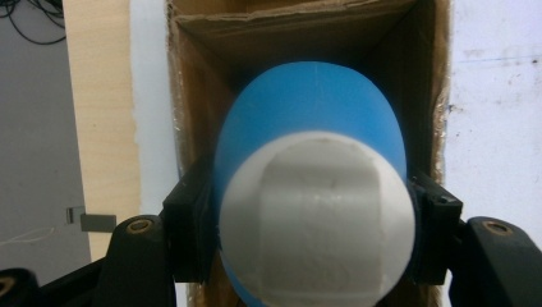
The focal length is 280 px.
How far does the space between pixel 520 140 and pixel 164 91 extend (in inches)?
13.24

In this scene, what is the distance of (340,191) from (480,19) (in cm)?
27.2

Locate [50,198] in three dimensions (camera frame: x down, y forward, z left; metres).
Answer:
(0.174, 1.061, 0.852)

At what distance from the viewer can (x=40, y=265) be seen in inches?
43.14

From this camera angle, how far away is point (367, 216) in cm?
6.1

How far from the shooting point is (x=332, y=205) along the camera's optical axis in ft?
0.200

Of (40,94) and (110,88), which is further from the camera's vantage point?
(40,94)

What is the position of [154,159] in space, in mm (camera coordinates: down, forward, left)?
(6, 293, 124)

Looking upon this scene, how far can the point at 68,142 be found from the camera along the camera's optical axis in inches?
40.52

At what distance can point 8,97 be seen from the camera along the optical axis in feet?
3.444

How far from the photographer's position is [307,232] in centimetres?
6.1

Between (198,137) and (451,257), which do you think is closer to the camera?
(451,257)

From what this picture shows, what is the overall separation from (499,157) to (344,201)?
0.264 metres

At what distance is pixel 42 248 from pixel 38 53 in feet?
2.466

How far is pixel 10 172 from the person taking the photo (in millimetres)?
1073

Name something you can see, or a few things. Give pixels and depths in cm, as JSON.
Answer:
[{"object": "white end cap", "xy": [313, 192], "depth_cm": 6.2}]

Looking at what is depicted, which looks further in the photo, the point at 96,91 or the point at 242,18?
the point at 96,91

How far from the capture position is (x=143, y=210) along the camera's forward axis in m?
0.307
